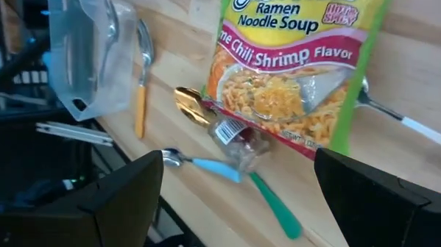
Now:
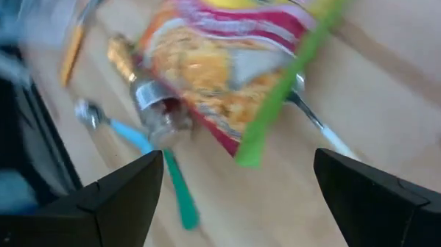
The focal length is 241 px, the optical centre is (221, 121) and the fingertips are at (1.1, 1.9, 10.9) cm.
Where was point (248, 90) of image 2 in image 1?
[323, 108]
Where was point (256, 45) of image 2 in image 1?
[318, 69]
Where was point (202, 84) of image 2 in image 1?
[277, 114]
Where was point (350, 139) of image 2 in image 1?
[436, 123]
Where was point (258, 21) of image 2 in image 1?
[313, 49]
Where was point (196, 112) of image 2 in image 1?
[282, 137]
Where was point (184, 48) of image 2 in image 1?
[250, 87]
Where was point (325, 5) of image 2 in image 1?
[370, 16]
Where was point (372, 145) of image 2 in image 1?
out of view
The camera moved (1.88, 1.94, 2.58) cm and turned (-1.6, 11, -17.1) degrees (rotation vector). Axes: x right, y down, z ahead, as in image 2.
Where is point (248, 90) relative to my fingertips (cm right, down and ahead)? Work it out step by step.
Match in image 1: (323, 108)
Lens distortion: small
With the camera's turn undone = (323, 108) rotated by (1.6, -11, 17.1) degrees = (273, 124)
Disparity in y = 124 - 90 = 34 px
Pixels from centre = 124 - 121 = 3 px
Depth = (focal length × move down - pixels from centre × move ahead) / disparity = (241 × 1.94 - 3 × 2.58) / 34 = (467.54 - 7.74) / 34 = 459.8 / 34 = 13.5 cm
Right of the camera = (x - centre x) × depth / focal length = (248 - 221) × 13.5 / 241 = 1.5 cm
Down from the camera = (y - centre y) × depth / focal length = (90 - 121) × 13.5 / 241 = -1.7 cm
Offset = (right, down, depth) - fingertips = (1.5, -1.7, 13.5) - (1.1, 1.9, 10.9) = (0.4, -3.6, 2.6) cm
Between the fingers? no
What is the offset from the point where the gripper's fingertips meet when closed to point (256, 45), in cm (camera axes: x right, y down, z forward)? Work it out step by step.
Match in image 1: (318, 69)
Lens distortion: small
With the camera's turn undone = (318, 69) rotated by (1.6, -11, 17.1) degrees = (280, 88)
Disparity in y = 88 - 45 = 43 px
Pixels from centre = 88 - 121 = -33 px
Depth = (focal length × move down - pixels from centre × move ahead) / disparity = (241 × 1.94 - (-33) × 2.58) / 43 = (467.54 - (-85.14)) / 43 = 552.68 / 43 = 12.9 cm
Right of the camera = (x - centre x) × depth / focal length = (256 - 221) × 12.9 / 241 = 1.9 cm
Down from the camera = (y - centre y) × depth / focal length = (45 - 121) × 12.9 / 241 = -4.1 cm
Offset = (right, down, depth) - fingertips = (1.9, -4.1, 12.9) - (1.1, 1.9, 10.9) = (0.8, -6.0, 2.0) cm
Between the fingers? no
